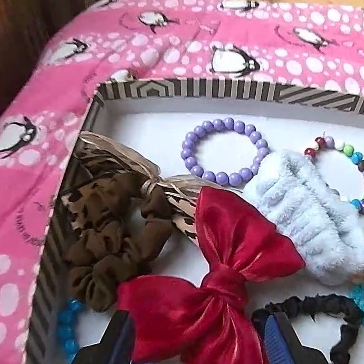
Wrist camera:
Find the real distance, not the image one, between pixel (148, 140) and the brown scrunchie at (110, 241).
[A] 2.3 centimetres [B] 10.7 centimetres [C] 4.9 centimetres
B
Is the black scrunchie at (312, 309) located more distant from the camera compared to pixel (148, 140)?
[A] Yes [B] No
B
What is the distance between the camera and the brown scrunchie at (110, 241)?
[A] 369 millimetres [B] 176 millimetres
B
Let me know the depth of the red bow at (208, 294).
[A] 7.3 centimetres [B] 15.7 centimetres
B
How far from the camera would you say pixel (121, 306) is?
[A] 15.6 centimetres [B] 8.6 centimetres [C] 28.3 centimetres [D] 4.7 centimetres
A
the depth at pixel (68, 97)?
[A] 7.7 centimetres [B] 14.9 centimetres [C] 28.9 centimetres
C
